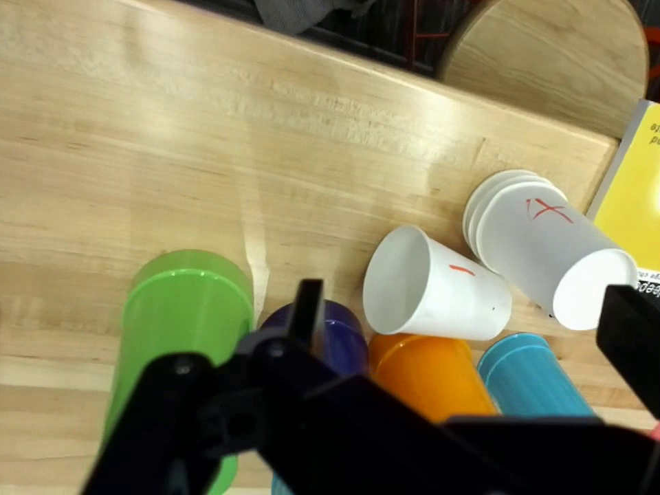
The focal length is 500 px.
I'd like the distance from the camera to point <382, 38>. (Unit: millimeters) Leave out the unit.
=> 1179
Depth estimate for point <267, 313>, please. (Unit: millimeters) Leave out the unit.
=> 396
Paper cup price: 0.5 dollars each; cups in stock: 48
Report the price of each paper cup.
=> Each paper cup costs 0.5 dollars.
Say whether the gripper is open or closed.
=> It looks open.
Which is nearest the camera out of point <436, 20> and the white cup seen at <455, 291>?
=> white cup seen at <455, 291>
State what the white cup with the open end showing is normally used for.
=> It is normally used for holding drinks.
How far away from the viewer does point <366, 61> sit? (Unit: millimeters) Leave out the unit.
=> 321
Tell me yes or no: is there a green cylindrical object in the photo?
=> Yes, there is.
